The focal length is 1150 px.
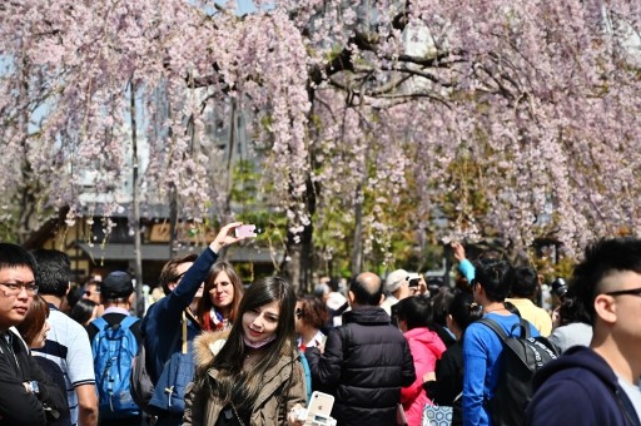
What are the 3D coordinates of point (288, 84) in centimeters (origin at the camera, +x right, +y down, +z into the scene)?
(-32, -127, 1139)

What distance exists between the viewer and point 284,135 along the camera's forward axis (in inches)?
443

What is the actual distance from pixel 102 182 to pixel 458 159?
4773 millimetres

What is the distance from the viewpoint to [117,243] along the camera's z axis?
36.8m

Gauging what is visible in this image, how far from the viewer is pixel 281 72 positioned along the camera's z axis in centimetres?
1131

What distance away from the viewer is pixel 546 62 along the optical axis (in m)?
12.4

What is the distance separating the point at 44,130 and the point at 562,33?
5596mm

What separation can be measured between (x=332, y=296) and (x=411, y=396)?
5114 millimetres

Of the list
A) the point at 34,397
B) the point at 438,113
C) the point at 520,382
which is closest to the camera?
the point at 34,397

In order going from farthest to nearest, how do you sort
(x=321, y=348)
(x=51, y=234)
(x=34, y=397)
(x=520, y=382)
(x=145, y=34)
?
(x=51, y=234), (x=145, y=34), (x=321, y=348), (x=520, y=382), (x=34, y=397)

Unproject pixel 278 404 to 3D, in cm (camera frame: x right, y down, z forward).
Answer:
(-17, 76, 457)

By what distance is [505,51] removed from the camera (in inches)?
492

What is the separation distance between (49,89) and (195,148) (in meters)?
1.62

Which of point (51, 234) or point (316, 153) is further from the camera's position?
point (51, 234)

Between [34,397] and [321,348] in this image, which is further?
[321,348]

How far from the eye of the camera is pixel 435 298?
821cm

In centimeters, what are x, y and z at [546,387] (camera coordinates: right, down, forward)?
(52, 40, 268)

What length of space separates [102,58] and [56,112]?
2.36 ft

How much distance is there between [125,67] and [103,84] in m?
0.28

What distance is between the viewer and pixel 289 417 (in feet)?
14.2

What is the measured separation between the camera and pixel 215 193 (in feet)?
46.6

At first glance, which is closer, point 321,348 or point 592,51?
point 321,348

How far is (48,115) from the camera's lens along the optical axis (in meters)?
12.0
